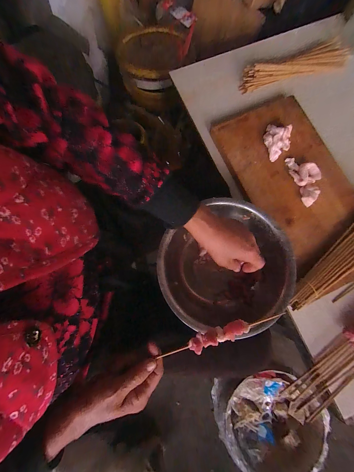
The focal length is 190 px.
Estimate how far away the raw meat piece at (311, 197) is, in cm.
37.0
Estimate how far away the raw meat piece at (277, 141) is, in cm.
38.4
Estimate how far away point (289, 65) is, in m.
0.413
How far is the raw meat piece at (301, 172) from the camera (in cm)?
37.9
